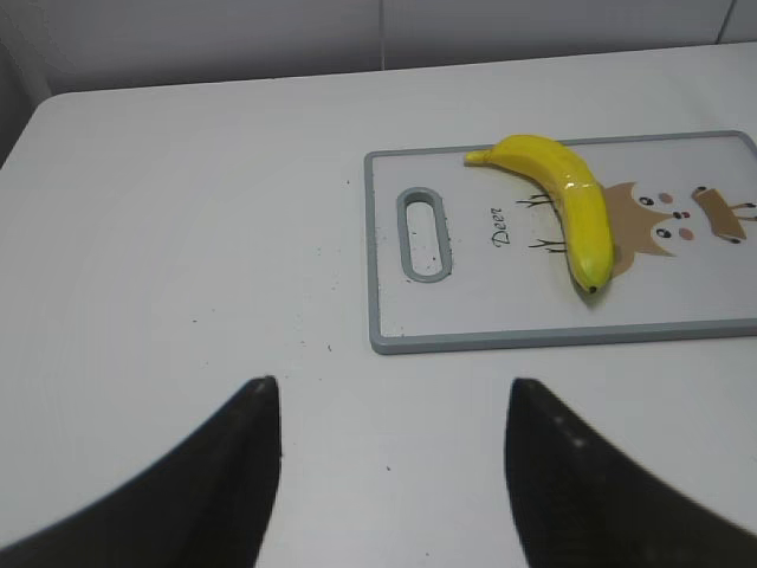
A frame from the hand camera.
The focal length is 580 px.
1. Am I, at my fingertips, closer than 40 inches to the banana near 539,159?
yep
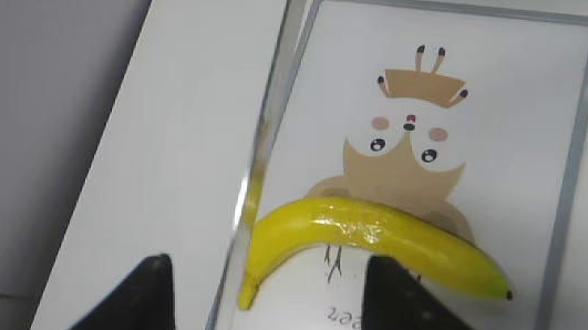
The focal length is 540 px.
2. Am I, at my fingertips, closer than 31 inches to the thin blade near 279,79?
yep
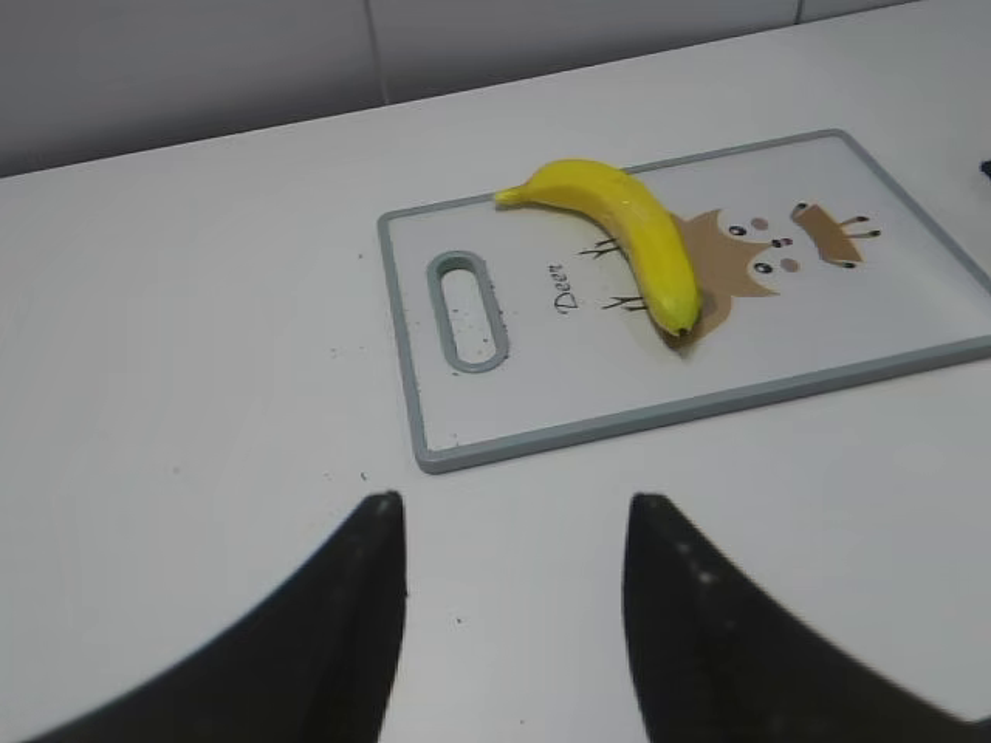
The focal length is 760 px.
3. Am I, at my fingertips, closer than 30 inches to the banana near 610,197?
yep
